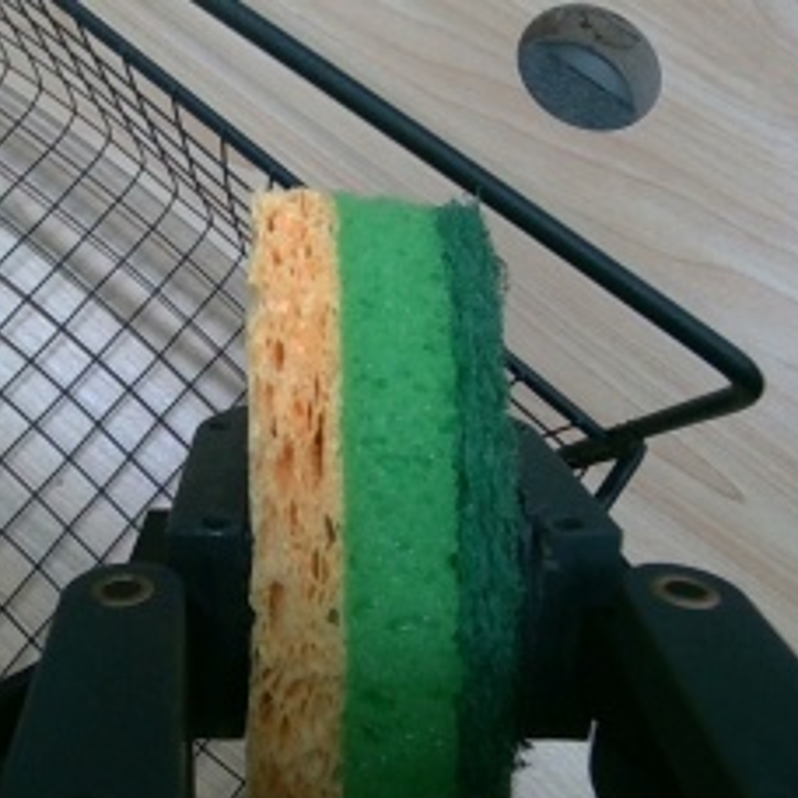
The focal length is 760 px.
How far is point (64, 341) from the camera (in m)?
0.214
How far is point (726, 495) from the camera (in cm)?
22.2
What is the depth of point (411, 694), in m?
0.069
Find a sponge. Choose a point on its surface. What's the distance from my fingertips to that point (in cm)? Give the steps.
Where the fingertips would meet: pixel (356, 463), depth ≈ 11.2 cm
Sponge: pixel (386, 589), depth ≈ 7.0 cm
Ahead = object depth − fingertip depth = 7.0 − 11.2 = -4.2 cm
Right of the fingertips ≈ 0.0 cm
Down from the fingertips ≈ 0.9 cm
Straight-line distance = √(ahead² + right² + down²) = √((-4.2)² + 0.0² + 0.9²) = 4.3 cm
